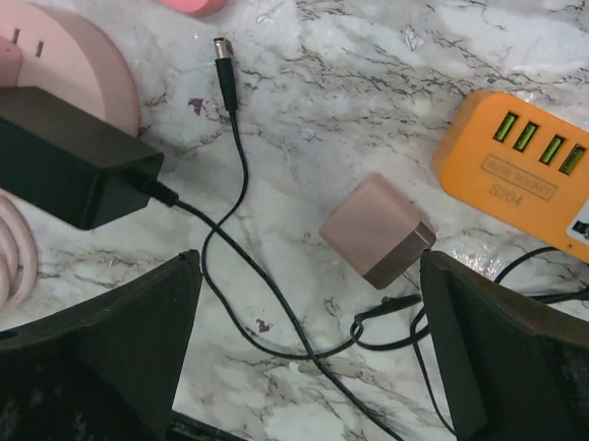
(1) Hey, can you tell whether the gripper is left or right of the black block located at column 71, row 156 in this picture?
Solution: right
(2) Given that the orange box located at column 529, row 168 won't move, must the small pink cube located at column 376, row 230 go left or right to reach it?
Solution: right
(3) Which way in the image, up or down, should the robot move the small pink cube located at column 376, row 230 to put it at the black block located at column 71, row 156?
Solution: up
